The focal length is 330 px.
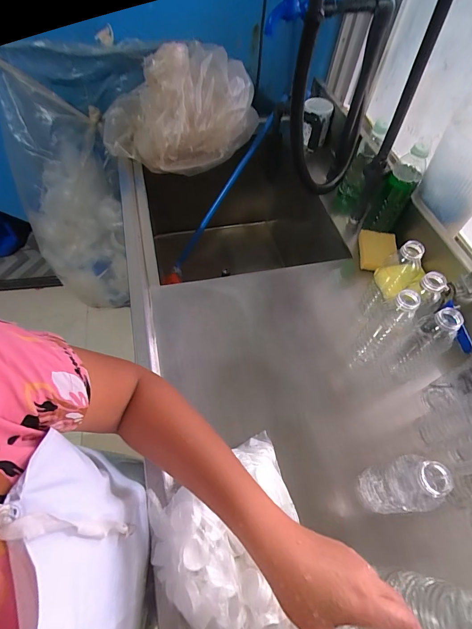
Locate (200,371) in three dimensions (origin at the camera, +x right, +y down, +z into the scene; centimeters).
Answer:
(-5.9, 9.6, 55.1)

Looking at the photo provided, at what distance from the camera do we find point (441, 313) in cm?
45.7

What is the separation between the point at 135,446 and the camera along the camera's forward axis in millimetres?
355

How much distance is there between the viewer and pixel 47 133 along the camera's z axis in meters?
1.112

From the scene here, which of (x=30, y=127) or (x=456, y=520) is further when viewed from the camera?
(x=30, y=127)

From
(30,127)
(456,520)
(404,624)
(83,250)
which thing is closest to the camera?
(404,624)

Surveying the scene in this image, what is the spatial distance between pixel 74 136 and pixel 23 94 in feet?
0.581

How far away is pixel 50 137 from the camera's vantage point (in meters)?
1.118

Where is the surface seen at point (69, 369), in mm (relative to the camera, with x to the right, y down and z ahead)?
(-144, 47, 284)

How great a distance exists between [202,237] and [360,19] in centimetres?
79.2

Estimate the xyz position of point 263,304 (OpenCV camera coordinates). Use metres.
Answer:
(0.055, -0.019, 0.649)

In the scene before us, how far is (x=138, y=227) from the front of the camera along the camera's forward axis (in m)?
0.757

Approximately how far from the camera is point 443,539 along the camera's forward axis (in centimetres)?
50.8

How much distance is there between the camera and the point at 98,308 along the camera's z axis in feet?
5.524

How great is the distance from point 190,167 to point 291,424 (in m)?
0.759

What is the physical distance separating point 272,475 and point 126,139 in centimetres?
97.0

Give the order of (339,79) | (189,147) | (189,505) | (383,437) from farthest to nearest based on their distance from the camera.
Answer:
1. (339,79)
2. (189,147)
3. (383,437)
4. (189,505)

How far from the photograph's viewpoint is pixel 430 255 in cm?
69.3

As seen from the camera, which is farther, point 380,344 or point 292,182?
point 292,182

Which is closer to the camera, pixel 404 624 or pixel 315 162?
pixel 404 624

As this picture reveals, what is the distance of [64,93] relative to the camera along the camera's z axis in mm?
1116

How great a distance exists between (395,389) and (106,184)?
1.179 metres

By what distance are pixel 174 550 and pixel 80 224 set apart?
130.4 cm
